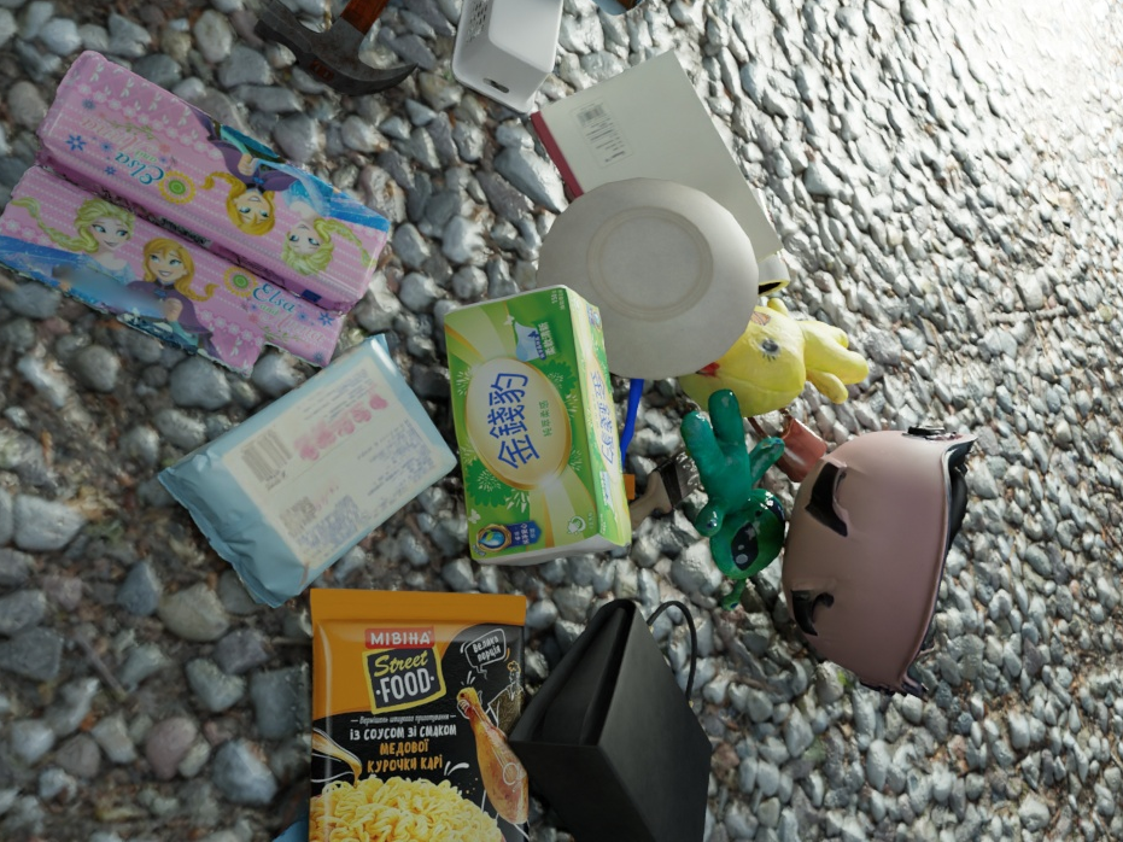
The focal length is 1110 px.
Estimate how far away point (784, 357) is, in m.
0.95
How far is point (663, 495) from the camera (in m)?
0.91
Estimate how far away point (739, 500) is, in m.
0.91
